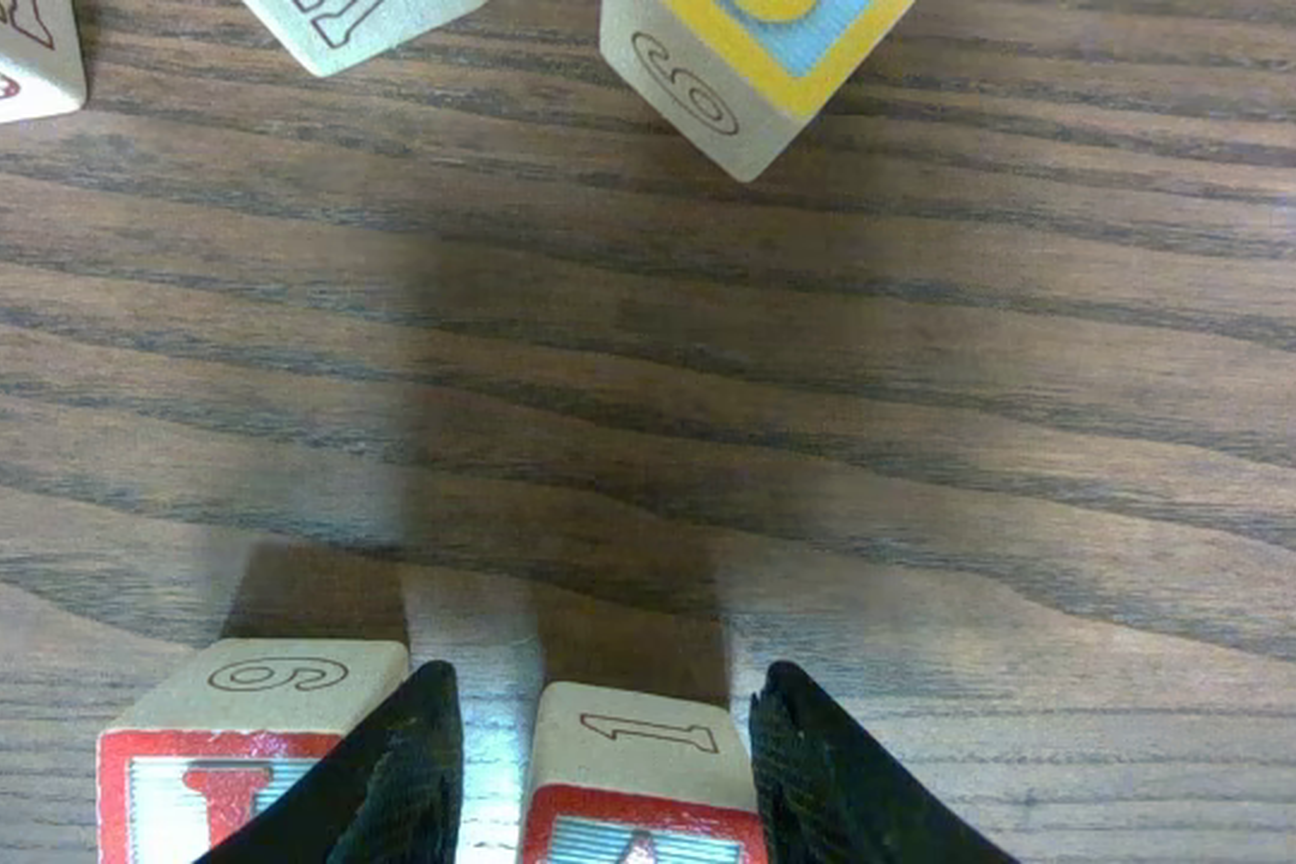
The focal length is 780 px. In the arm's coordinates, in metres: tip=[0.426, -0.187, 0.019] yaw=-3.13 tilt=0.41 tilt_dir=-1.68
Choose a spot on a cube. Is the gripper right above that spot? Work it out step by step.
Cube: at (639, 795)
Spot straight below the gripper: (586, 644)
Offset right in the image ≈ 0.006 m
Offset up in the image ≈ -0.007 m
Image right, in the arm's axes = (cos(yaw), sin(yaw)) = (cos(-3.13), sin(-3.13)) = (-1.000, -0.012)
Image up, in the arm's axes = (-sin(yaw), cos(yaw)) = (0.012, -1.000)
Move = offset right × image right + offset up × image up = 0.006 × (-1.000, -0.012) + (-0.007) × (0.012, -1.000) = (-0.006, 0.007) m
Target = tip + move = (0.426, -0.187) + (-0.006, 0.007) = (0.420, -0.180) m
Length of the move = √((-0.006)² + 0.007²) = 0.009 m
Lined up (within 0.02 m)? 0.009 < 0.02, so yes
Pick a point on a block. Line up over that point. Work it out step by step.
Block: at (224, 735)
Spot straight below the gripper: (586, 644)
Offset right in the image ≈ -0.041 m
Offset up in the image ≈ 0.000 m
Image right, in the arm's axes = (cos(yaw), sin(yaw)) = (cos(-3.13), sin(-3.13)) = (-1.000, -0.012)
Image up, in the arm's axes = (-sin(yaw), cos(yaw)) = (0.012, -1.000)
Move = offset right × image right + offset up × image up = -0.041 × (-1.000, -0.012) + 0.000 × (0.012, -1.000) = (0.041, 0.000) m
Target = tip + move = (0.426, -0.187) + (0.041, 0.000) = (0.467, -0.187) m
Length of the move = √(0.041² + 0.000²) = 0.041 m
Lined up before the move (within 0.02 m)? 0.041 ≥ 0.02, so no
